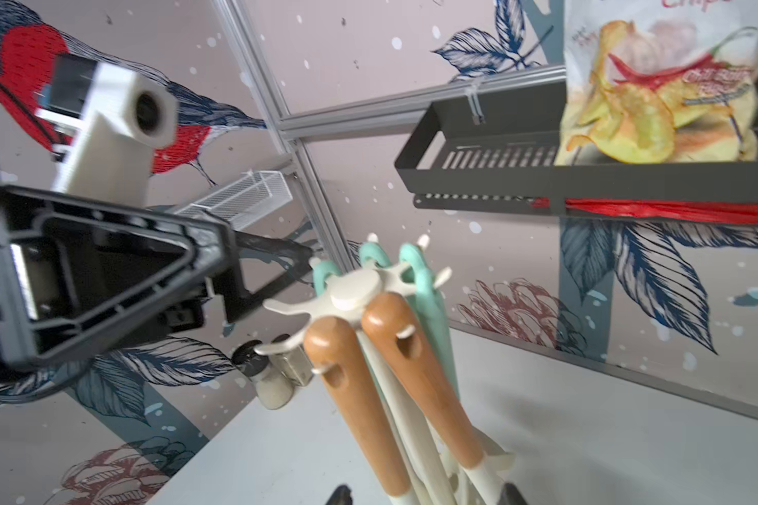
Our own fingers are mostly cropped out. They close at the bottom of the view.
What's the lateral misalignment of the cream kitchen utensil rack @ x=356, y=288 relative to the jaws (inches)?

1.3 inches to the left

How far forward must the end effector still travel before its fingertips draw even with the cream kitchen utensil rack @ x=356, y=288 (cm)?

9.5 centimeters

